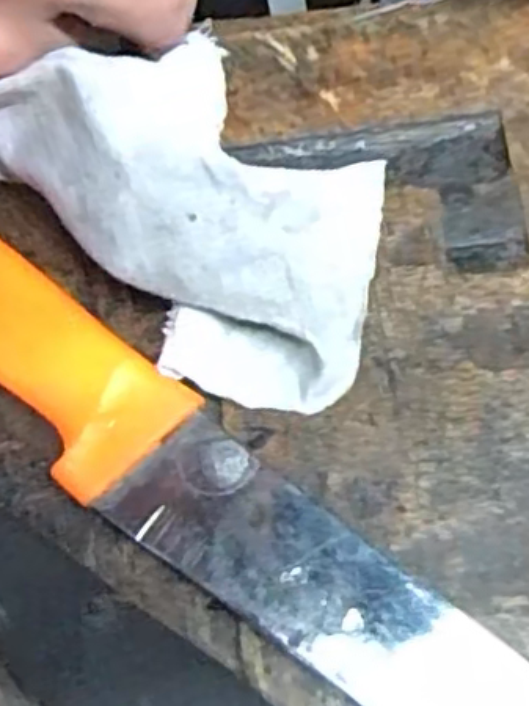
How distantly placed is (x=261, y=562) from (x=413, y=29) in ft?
0.510

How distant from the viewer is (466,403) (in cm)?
22.1

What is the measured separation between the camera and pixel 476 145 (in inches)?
10.00

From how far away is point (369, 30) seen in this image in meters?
0.266

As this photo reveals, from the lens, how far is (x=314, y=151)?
0.838 ft

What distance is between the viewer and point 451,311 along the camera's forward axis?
0.232 metres

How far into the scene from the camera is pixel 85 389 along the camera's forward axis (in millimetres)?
214

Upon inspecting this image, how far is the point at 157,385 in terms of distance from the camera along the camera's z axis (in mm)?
215

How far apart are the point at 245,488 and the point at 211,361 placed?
33mm

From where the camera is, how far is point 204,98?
243mm

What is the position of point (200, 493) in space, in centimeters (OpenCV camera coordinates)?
(-1.5, 3.3, 20.7)

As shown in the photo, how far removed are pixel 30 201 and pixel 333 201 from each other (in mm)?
81

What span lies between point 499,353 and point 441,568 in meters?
0.056

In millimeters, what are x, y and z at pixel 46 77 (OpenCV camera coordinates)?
(-50, -61, 221)

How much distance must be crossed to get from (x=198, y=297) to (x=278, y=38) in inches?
3.57

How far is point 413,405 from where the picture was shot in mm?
222

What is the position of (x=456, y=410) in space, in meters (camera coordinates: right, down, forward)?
(0.047, 0.015, 0.221)
